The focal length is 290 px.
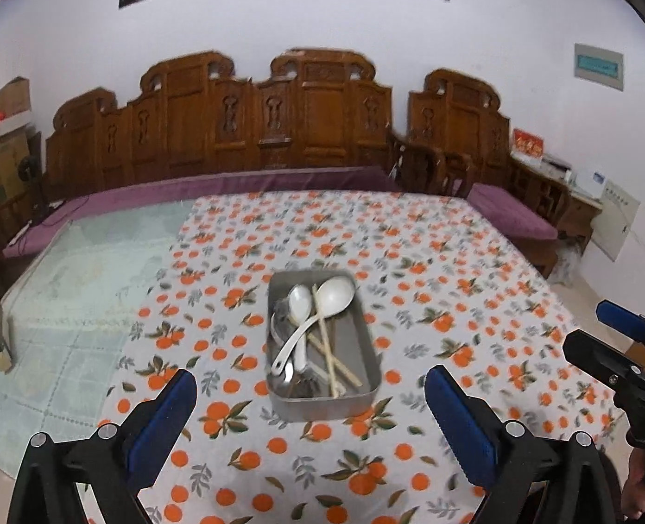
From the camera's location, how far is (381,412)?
294mm

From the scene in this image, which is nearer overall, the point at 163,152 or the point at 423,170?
the point at 423,170

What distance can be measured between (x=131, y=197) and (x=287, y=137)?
820 millimetres

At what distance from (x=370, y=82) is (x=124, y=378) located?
1.546 metres

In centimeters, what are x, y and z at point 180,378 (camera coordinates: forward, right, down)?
(9.5, -5.6, 4.5)

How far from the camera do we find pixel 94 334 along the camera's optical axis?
354 mm

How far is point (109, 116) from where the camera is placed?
43.96 inches

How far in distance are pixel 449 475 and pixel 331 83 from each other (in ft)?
5.042

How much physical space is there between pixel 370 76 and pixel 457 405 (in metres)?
1.556

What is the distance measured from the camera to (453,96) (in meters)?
1.296

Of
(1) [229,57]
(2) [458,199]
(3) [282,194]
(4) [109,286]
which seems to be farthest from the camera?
(1) [229,57]

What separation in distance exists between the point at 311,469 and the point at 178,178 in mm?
1463

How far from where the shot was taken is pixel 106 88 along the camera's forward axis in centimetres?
105.0

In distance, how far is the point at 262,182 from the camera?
1.192 meters

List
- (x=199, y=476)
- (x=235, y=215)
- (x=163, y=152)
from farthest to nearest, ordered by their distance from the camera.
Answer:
1. (x=163, y=152)
2. (x=235, y=215)
3. (x=199, y=476)

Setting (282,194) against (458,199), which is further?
(458,199)

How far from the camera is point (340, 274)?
0.426 meters

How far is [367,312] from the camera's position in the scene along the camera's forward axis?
43.0cm

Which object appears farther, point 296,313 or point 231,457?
point 296,313

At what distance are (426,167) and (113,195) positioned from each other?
1486 mm

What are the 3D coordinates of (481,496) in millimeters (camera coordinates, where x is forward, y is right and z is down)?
(194, 181, 250)

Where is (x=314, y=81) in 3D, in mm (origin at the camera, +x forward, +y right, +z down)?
(1237, -29, -921)

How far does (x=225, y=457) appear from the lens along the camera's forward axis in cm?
23.5
